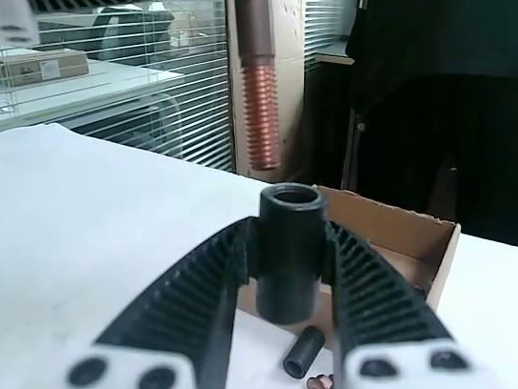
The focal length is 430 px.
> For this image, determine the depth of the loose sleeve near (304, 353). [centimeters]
30.0 cm
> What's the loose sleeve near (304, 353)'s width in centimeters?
1.7 cm
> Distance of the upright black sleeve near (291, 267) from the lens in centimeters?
13.0 cm
